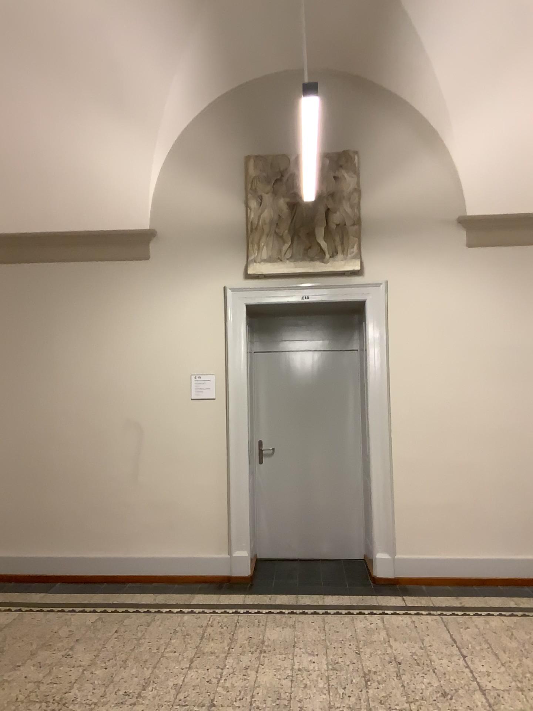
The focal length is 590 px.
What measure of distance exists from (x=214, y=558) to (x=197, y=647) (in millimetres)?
1292

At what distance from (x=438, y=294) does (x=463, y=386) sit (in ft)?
2.60

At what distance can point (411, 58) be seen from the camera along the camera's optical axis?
4762mm

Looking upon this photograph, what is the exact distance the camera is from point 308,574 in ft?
16.3

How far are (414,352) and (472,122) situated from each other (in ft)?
6.34

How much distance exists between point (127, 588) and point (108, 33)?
4344mm

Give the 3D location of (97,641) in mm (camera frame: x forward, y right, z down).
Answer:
(3729, -1065, 1859)

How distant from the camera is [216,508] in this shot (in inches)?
196

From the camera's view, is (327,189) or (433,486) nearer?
(327,189)

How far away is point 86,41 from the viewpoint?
14.9ft

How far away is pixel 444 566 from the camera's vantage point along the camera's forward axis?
4766 millimetres

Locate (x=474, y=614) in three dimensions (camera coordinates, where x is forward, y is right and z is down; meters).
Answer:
(4.08, 1.45, 1.84)

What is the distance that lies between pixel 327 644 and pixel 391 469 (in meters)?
1.66

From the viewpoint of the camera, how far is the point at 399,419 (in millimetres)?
4922

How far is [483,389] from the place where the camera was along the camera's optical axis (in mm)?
4887

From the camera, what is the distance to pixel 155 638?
3752mm

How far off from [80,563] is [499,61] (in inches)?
207

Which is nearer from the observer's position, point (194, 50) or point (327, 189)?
point (327, 189)

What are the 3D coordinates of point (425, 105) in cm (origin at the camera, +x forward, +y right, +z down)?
(499, 135, -205)

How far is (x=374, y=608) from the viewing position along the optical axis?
164 inches
